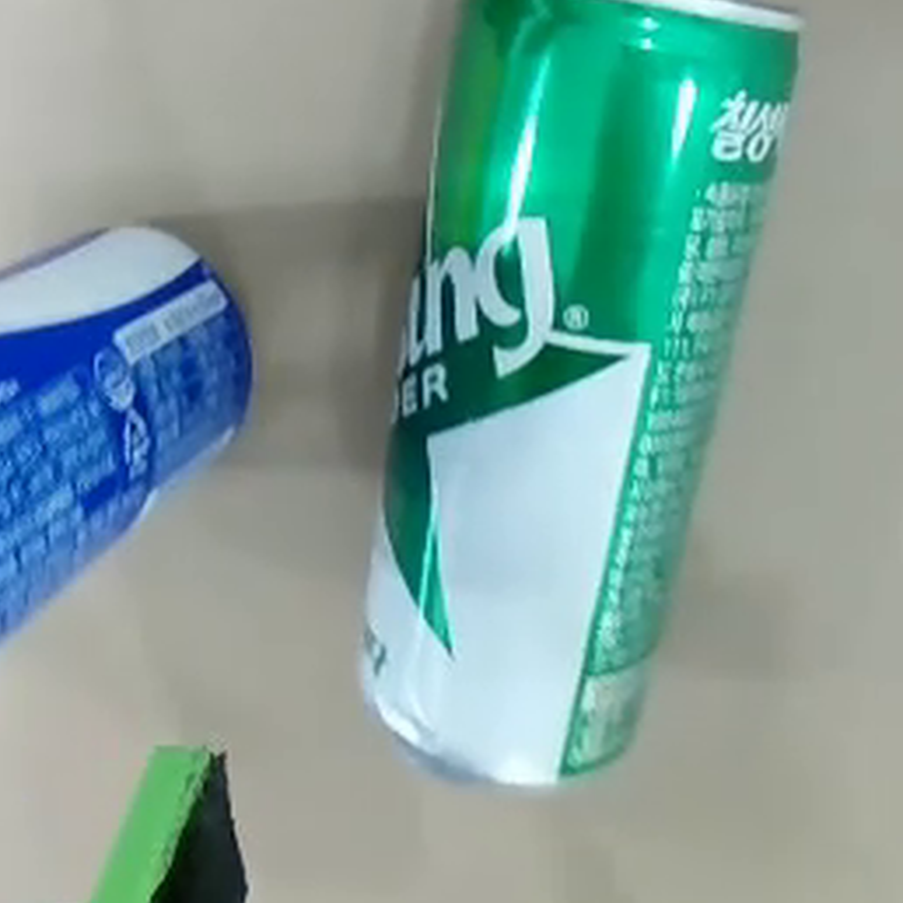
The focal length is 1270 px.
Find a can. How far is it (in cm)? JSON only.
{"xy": [614, 117], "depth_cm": 16.8}
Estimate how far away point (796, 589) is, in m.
0.24
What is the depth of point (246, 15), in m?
0.22
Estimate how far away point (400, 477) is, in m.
0.20
